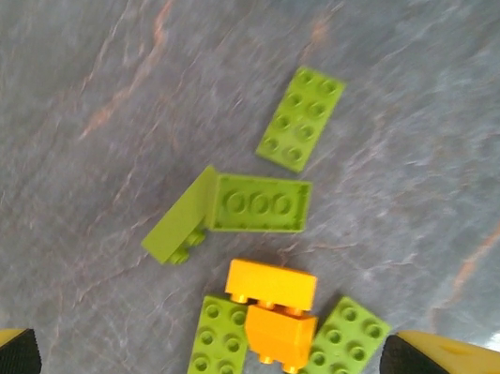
Trimming the image upward from its lower edge, which of the flat green brick at (221, 353) or the single green brick at (301, 119) is the last to be trimmed off?
Options: the single green brick | the flat green brick
Answer: the single green brick
If this photo were rotated 90 degrees counterclockwise, would the single green brick at (301, 119) be below or above the flat green brick at (221, 353)?
Options: above | below
Answer: above
If a card slides sideways across the lens and the flat green brick at (221, 353) is still visible after the single green brick at (301, 119) is hidden, which side did the card come from, left or right?
Options: right | left
Answer: right
